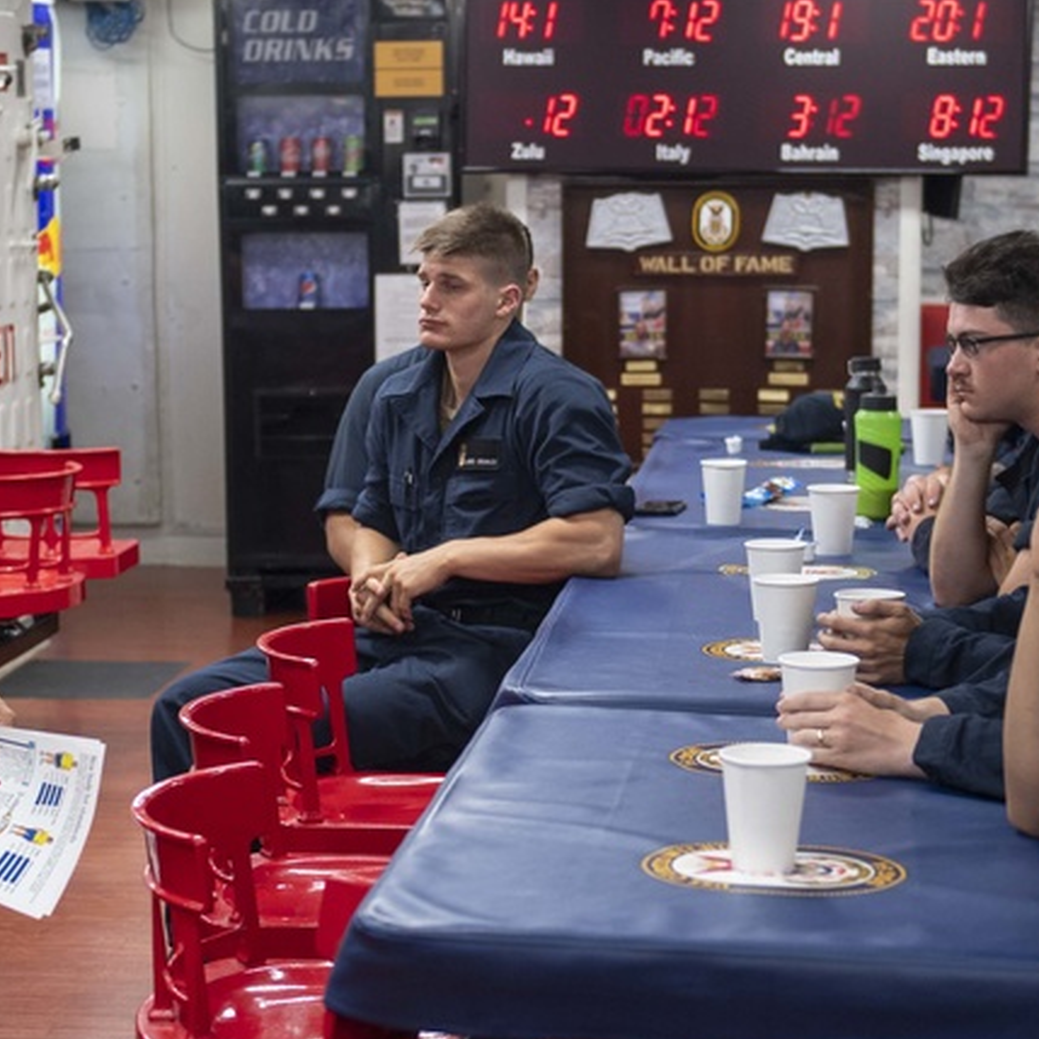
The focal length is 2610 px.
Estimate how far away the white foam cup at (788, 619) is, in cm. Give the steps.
Endpoints: (774, 573), (774, 663)
Actual span ~ 12.5 cm
Span in the image = 663 - 573 = 90 px
Depth = focal length * actual span / span in the image = 2610 * 12.5 / 90 = 362.5 cm
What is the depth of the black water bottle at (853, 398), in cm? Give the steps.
Endpoints: (868, 355), (849, 471)
Actual span ~ 28.5 cm
Span in the image = sqrt((868 - 849)**2 + (471 - 355)**2) = 118 px
Depth = focal length * actual span / span in the image = 2610 * 28.5 / 118 = 630.4 cm
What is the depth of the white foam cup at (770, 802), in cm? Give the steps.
Endpoints: (764, 742), (764, 879)
Actual span ~ 13.0 cm
Span in the image = 879 - 742 = 137 px
Depth = focal length * actual span / span in the image = 2610 * 13.0 / 137 = 247.7 cm
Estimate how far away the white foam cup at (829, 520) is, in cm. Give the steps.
Endpoints: (831, 482), (836, 558)
Actual span ~ 14.5 cm
Span in the image = sqrt((836 - 831)**2 + (558 - 482)**2) = 76 px
Depth = focal length * actual span / span in the image = 2610 * 14.5 / 76 = 498.0 cm
